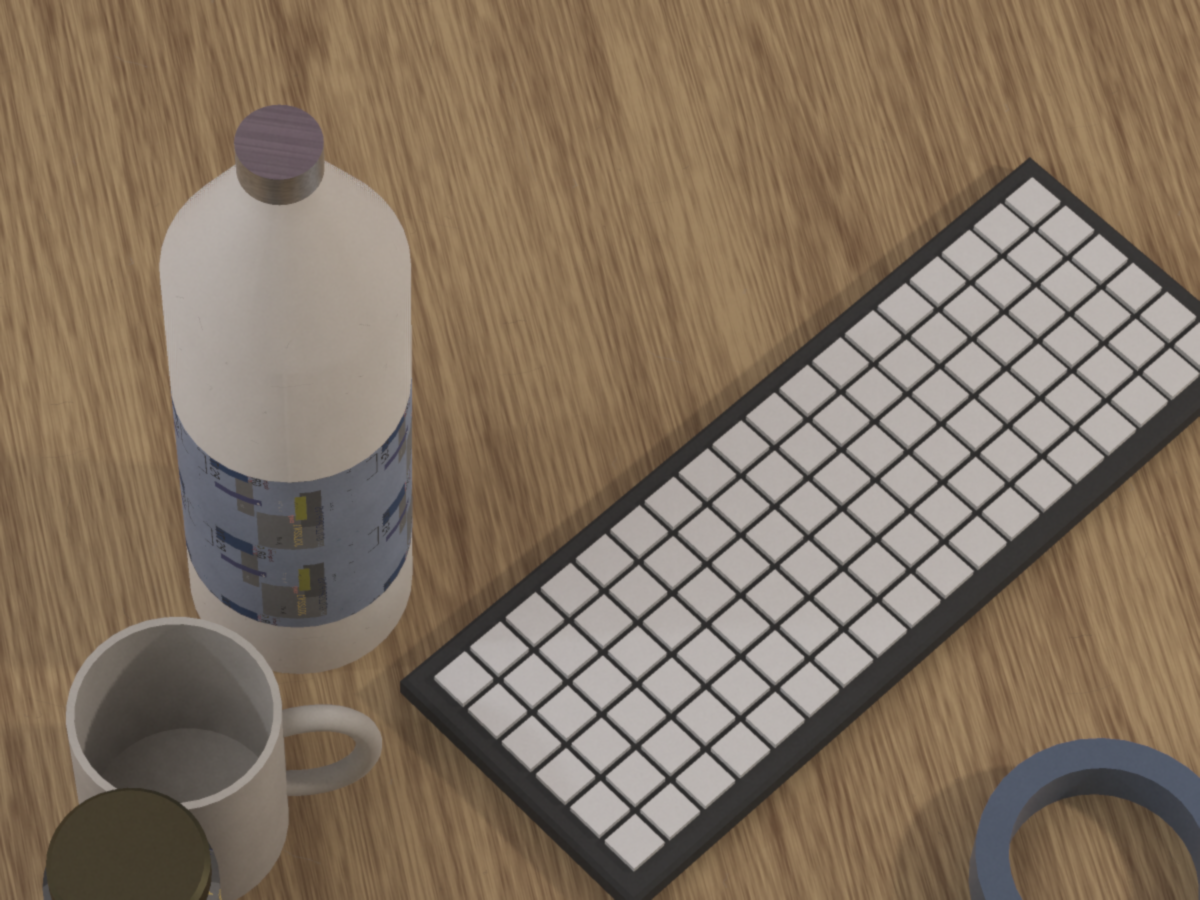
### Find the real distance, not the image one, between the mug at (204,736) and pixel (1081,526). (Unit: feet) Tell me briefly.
Close to 1.2 ft.

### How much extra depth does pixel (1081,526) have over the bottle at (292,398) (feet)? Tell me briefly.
About 0.8 ft.

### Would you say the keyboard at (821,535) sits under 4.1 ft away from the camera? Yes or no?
No.

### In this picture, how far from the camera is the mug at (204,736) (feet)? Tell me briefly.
Looks like 5.6 ft.

